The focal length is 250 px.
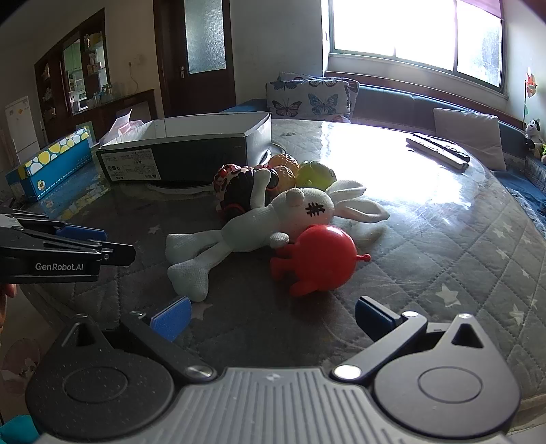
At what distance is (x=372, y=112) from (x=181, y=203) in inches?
71.06

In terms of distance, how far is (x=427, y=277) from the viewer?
0.641ft

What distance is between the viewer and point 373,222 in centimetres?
24.3

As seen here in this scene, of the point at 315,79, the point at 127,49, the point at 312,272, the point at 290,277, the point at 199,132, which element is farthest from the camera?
the point at 127,49

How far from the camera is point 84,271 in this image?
0.123 metres

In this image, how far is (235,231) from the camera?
8.60 inches

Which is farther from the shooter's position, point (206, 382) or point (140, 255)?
point (140, 255)

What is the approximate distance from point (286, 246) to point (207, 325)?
8.2 centimetres

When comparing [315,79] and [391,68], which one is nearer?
[315,79]

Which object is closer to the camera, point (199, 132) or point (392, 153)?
point (392, 153)

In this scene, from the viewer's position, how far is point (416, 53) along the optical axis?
1794 millimetres

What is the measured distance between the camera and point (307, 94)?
4.980ft

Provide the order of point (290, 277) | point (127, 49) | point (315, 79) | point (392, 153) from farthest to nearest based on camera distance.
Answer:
point (127, 49), point (315, 79), point (392, 153), point (290, 277)

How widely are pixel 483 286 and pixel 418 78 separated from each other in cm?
260.6

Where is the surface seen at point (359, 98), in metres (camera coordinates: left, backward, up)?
(-0.641, -1.601, 1.030)

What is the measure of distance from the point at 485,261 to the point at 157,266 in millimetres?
340

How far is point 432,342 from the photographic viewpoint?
0.070 metres

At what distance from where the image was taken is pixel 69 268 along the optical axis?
113 mm

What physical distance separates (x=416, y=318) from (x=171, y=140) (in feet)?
1.159

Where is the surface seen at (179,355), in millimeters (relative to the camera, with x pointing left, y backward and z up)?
(27, -62, -33)

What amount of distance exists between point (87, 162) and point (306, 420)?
749 millimetres

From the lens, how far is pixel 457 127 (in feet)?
4.432

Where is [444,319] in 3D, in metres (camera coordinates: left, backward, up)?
(-0.134, -0.158, -0.065)
